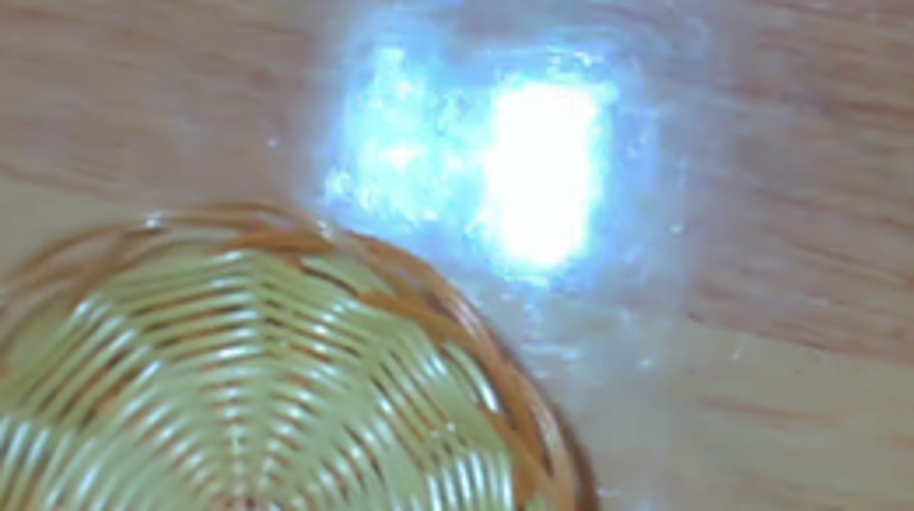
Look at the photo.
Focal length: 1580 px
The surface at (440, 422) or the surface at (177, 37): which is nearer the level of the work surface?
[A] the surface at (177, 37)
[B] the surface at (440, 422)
[A] the surface at (177, 37)
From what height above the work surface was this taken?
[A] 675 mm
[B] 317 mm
[B] 317 mm
